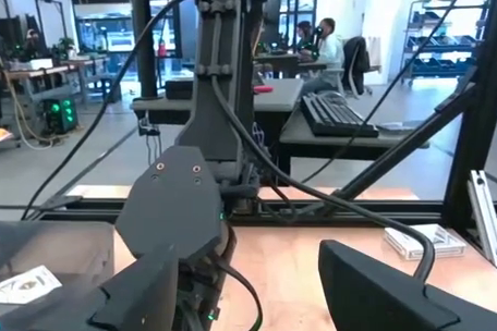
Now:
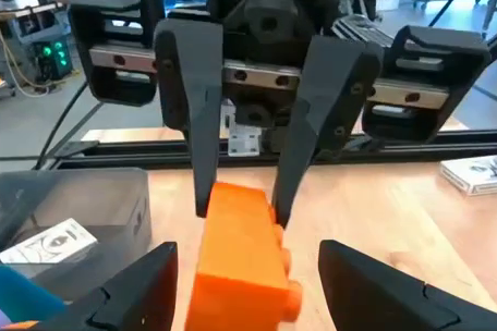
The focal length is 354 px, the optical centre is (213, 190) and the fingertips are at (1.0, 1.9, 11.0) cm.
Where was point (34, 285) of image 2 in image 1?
out of view
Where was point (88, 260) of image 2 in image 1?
[51, 304]
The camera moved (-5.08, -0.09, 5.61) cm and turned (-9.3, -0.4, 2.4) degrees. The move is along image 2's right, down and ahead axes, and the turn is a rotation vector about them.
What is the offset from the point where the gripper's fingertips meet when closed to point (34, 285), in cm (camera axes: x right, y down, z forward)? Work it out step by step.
In image 1: out of view, so can't triangulate
Depth ≈ 29.0 cm
Right of the camera ≈ -14.8 cm
Down from the camera ≈ 7.9 cm
From the fingertips = (right, down, depth) − fingertips = (-14.8, 7.9, 29.0) − (1.0, 1.9, 11.0) = (-15.8, 6.0, 18.0) cm
Between the fingers? no
